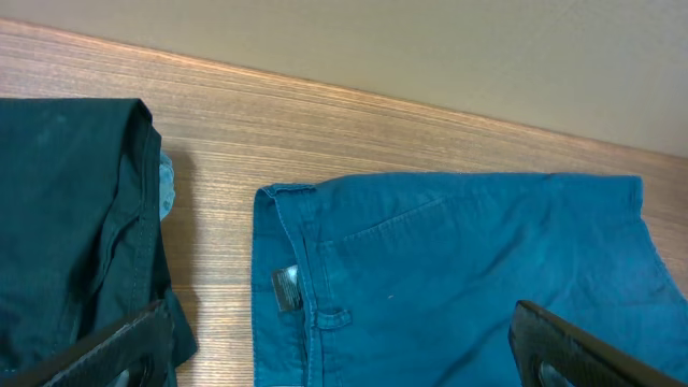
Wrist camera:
Depth-wise, along the approach, the dark garment located at x=421, y=248 lies in front of the fingers by 22 centimeters.
With respect to the gripper tips, the lateral displacement of the dark garment located at x=421, y=248 is 8 centimeters right.
